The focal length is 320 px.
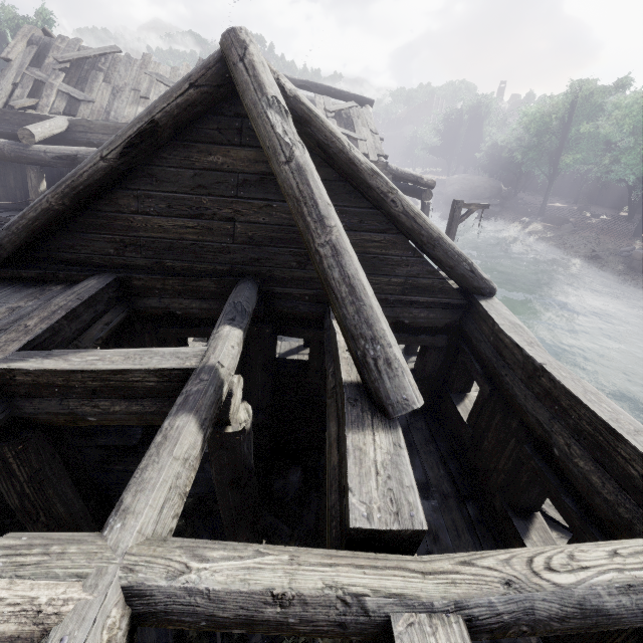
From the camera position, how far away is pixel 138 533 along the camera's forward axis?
1878mm

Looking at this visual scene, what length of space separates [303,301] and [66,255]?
3996 millimetres

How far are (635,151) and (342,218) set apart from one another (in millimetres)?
33862

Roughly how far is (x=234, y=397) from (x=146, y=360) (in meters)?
0.99

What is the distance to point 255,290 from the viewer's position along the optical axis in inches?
205

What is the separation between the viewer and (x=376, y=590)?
5.69ft

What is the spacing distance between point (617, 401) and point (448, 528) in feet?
38.2

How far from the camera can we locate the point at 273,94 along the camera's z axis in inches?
141

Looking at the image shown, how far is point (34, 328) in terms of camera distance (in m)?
3.82

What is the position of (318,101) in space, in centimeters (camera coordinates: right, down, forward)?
(-12, -1007, 1474)

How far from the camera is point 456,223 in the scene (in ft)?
39.3

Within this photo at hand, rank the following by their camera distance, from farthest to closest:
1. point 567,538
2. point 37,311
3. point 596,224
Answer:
1. point 596,224
2. point 567,538
3. point 37,311

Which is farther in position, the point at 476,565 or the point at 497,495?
the point at 497,495

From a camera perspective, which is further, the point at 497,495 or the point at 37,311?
the point at 497,495

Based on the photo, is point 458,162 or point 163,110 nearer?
point 163,110

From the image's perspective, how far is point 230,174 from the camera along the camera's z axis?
479 centimetres

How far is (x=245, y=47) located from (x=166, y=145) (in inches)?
68.5

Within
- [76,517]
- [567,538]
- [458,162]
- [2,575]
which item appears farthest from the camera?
[458,162]

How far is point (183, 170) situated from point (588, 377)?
16.5 meters

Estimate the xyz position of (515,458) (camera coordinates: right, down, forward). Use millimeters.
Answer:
(2738, 1931, 4527)

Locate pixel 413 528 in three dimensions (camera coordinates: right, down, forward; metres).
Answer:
(0.59, 1.33, 2.07)

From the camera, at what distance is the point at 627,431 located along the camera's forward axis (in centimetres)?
302

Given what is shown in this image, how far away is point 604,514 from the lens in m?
3.02
